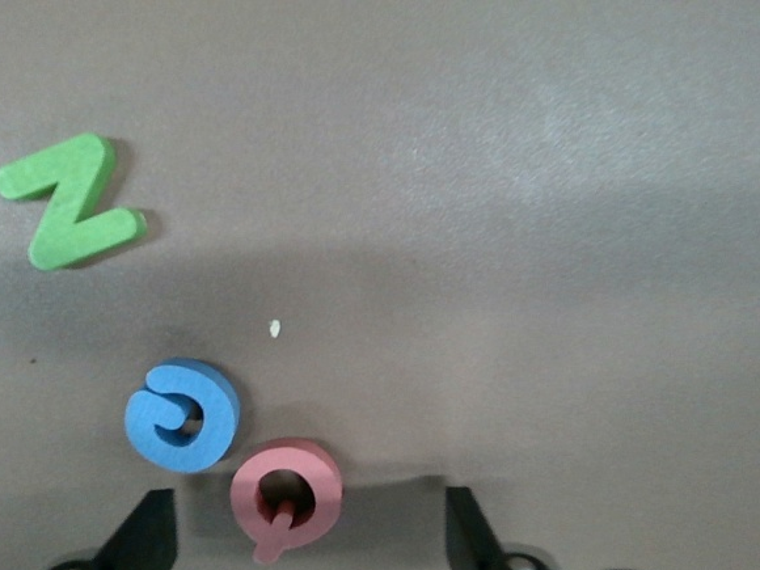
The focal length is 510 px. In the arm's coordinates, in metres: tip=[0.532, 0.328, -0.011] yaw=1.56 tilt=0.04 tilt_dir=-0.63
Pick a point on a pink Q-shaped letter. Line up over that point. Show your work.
Pink Q-shaped letter: pixel (283, 494)
Going straight down, the gripper lands at: (310, 501)
Gap right in the image ≈ -0.007 m
Gap up in the image ≈ 0.007 m
Image right, in the arm's axes = (cos(yaw), sin(yaw)) = (cos(1.56), sin(1.56)) = (0.011, 1.000)
Image up, in the arm's axes = (-sin(yaw), cos(yaw)) = (-1.000, 0.011)
Move = gap right × image right + gap up × image up = -0.007 × (0.011, 1.000) + 0.007 × (-1.000, 0.011) = (-0.007, -0.007) m
New position = tip + move = (0.532, 0.328) + (-0.007, -0.007) = (0.525, 0.321) m
Length of the move = √((-0.007)² + (-0.007)²) = 0.010 m
Lined up before the move (within 0.02 m)? 0.010 < 0.02, so yes
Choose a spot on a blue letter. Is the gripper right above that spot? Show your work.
Blue letter: pixel (180, 413)
Going straight down, the gripper lands at: (310, 501)
Gap right in the image ≈ -0.034 m
Gap up in the image ≈ 0.036 m
Image right, in the arm's axes = (cos(yaw), sin(yaw)) = (cos(1.56), sin(1.56)) = (0.011, 1.000)
Image up, in the arm's axes = (-sin(yaw), cos(yaw)) = (-1.000, 0.011)
Move = gap right × image right + gap up × image up = -0.034 × (0.011, 1.000) + 0.036 × (-1.000, 0.011) = (-0.036, -0.034) m
New position = tip + move = (0.532, 0.328) + (-0.036, -0.034) = (0.496, 0.294) m
Length of the move = √((-0.036)² + (-0.034)²) = 0.050 m
Lined up (within 0.02 m)? 0.050 ≥ 0.02, so no
